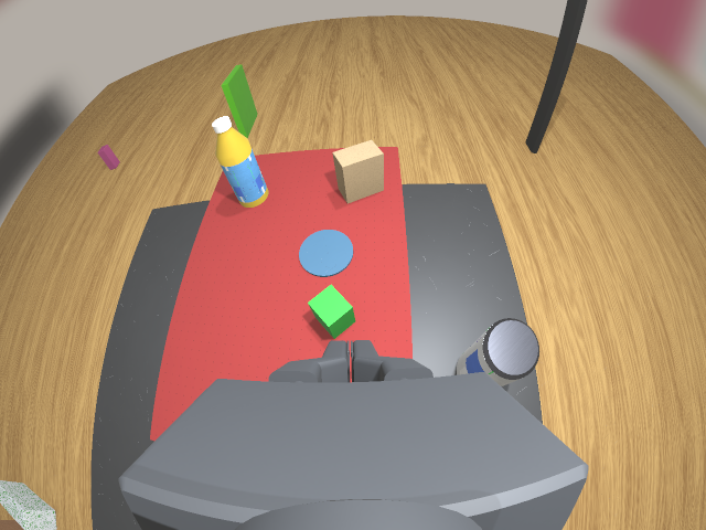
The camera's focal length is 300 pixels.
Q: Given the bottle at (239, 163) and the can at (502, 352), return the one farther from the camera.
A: bottle
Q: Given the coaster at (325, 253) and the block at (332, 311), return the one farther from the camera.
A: coaster
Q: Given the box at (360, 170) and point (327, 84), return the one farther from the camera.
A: point (327, 84)
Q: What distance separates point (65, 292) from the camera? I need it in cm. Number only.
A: 129.8
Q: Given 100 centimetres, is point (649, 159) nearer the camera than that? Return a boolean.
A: false
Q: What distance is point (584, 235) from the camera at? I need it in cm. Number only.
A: 122.0
